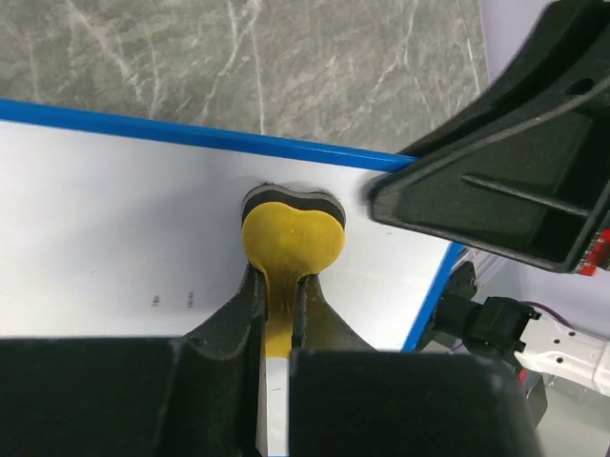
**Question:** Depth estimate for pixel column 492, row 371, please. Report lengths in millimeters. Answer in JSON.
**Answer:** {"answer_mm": 32}

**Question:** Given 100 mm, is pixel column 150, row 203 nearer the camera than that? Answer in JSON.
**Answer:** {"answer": false}

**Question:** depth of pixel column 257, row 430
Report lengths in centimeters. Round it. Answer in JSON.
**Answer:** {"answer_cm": 7}

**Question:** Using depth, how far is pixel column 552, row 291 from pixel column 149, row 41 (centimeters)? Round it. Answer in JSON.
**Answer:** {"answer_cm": 84}

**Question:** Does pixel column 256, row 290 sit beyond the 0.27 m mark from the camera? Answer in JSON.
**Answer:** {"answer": false}

